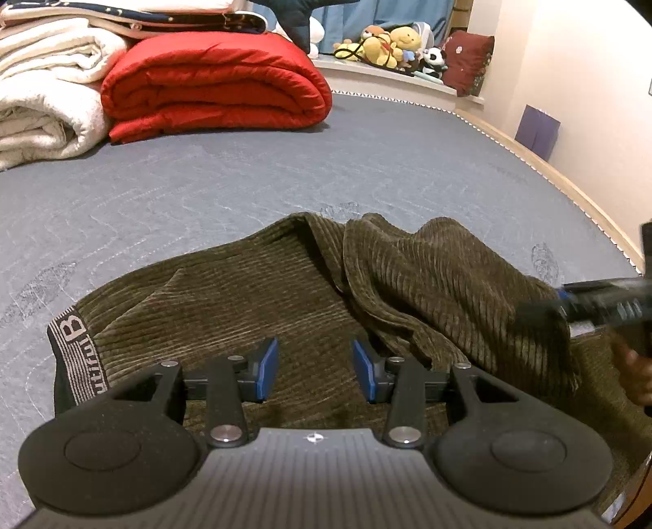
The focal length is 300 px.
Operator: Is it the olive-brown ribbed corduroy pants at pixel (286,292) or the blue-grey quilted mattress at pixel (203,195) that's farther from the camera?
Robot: the blue-grey quilted mattress
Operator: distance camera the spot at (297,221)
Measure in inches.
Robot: 12.5 inches
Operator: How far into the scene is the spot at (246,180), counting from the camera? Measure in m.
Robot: 0.477 metres
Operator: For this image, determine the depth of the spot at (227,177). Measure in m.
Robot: 0.480 metres
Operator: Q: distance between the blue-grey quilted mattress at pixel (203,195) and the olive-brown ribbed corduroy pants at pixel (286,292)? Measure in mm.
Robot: 243 millimetres
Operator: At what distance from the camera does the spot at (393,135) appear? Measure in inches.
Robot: 30.3 inches
